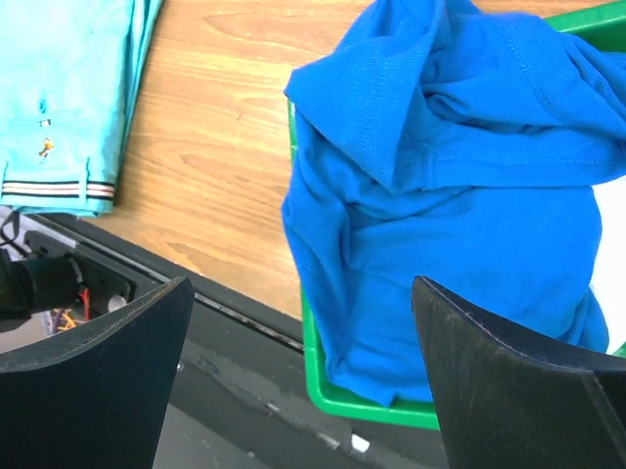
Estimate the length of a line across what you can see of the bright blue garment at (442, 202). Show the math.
Real span: about 19.5 cm
Edge pixels: (285, 202), (595, 202)
Span in pixels = 595 - 285 = 310 px
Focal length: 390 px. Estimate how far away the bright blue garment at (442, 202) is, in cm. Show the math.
Distance from the camera = focal length * real span / span in pixels = 390 * 19.5 / 310 = 24.5 cm
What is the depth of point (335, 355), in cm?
28.6
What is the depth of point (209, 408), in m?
0.405
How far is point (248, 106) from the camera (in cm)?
36.3
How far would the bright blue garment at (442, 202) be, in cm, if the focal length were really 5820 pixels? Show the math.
Distance from the camera = focal length * real span / span in pixels = 5820 * 19.5 / 310 = 366.1 cm
